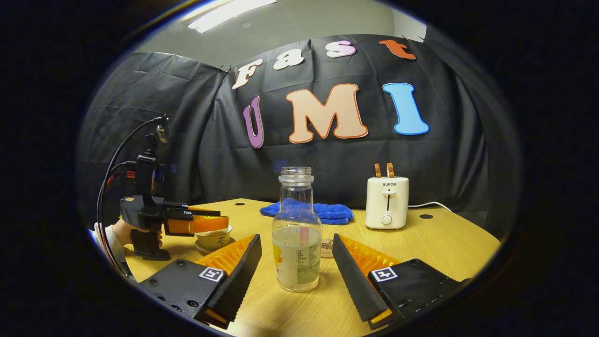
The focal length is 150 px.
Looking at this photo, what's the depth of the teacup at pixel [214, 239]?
It's 9.0 inches away.

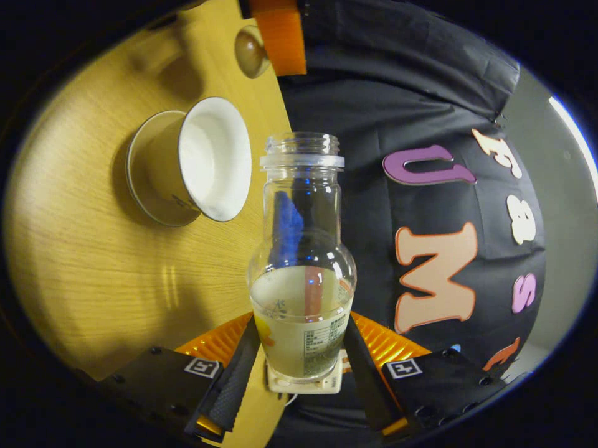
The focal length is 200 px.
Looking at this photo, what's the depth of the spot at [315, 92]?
It's 29.4 inches away.

